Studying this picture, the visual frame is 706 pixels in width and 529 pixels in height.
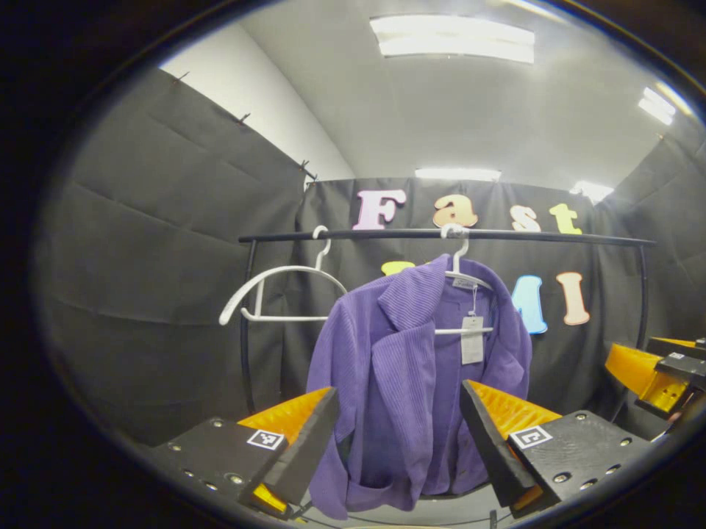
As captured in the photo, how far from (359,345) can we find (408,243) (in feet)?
3.117

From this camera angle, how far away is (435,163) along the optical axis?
2808 millimetres

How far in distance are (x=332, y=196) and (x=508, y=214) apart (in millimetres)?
1057

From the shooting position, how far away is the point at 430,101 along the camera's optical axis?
1.766m

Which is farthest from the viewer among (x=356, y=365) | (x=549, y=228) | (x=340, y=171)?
(x=340, y=171)

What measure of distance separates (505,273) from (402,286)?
750 mm

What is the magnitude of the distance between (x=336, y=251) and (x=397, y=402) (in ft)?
3.452

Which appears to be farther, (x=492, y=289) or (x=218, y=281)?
(x=218, y=281)

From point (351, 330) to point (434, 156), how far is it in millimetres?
3135

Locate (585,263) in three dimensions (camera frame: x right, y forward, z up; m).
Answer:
(1.020, 0.663, 0.011)

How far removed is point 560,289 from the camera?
68.2 centimetres

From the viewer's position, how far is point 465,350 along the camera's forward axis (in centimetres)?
35.9

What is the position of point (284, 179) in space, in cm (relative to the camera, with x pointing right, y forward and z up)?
(-45.7, 139.1, 61.4)

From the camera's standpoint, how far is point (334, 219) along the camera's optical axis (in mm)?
1356

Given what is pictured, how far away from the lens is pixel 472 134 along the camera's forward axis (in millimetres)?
2068

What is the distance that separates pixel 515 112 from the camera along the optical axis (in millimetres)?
1480

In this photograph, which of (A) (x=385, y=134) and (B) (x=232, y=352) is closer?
(B) (x=232, y=352)

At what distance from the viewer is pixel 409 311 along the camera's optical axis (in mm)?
295

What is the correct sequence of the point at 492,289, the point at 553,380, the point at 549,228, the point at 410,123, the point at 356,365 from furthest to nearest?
the point at 410,123
the point at 549,228
the point at 553,380
the point at 492,289
the point at 356,365

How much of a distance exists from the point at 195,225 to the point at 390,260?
3.142 feet

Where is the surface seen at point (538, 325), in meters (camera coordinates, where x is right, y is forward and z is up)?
(0.698, 0.663, -0.272)

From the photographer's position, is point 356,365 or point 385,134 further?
point 385,134

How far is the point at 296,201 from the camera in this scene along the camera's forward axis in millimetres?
1484
